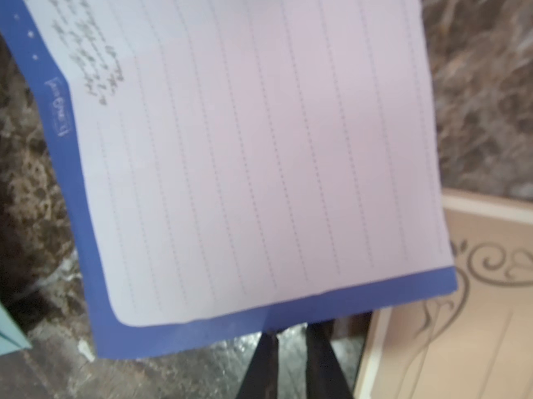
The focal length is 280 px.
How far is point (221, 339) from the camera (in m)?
0.096
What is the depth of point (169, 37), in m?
0.077
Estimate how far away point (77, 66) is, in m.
0.084
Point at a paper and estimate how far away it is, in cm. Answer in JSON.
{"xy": [237, 49], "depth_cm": 7.5}
